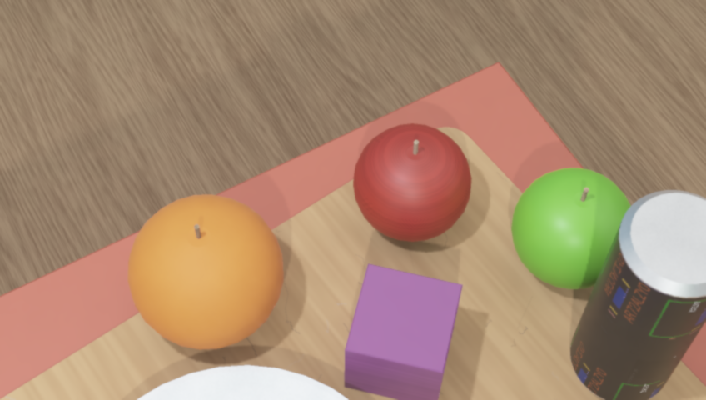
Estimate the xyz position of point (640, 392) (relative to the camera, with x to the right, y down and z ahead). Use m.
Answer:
(0.145, 0.097, 0.582)

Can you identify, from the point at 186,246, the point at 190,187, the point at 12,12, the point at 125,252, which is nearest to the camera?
the point at 186,246

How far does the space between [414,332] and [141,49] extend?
3.576 feet

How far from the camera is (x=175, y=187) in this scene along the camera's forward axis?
1.460 metres

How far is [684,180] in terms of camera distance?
1.473 meters

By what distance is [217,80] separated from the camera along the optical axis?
1547 mm

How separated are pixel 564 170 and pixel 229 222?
0.181 m

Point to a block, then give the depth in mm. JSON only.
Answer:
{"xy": [400, 334], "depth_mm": 565}

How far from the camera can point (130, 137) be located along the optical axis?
1498 millimetres

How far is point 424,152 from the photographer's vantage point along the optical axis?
1.993ft

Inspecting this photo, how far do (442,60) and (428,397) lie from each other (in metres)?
1.027

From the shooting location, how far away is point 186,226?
0.568m

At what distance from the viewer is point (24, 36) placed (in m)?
1.583

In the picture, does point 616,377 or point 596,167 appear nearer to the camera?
point 616,377

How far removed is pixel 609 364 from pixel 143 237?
9.40 inches

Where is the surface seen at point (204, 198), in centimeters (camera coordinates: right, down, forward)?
(-7.5, -0.1, 58.4)

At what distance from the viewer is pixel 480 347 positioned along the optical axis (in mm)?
615

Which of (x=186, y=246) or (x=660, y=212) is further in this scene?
(x=186, y=246)
